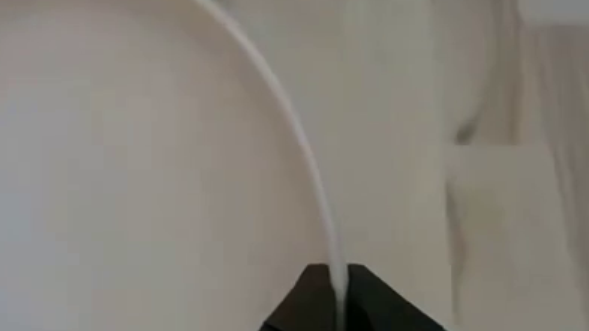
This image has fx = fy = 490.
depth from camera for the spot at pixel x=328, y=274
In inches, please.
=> 3.8 inches.
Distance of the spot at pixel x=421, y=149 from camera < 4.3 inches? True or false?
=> False.
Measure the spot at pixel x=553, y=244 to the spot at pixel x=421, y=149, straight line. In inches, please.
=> 2.6 inches.
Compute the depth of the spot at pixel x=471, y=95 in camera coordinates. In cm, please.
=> 23.9 centimeters.
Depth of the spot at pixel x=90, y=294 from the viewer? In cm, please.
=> 13.5 centimeters.
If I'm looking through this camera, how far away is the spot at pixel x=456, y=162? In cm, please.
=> 21.7 centimeters.
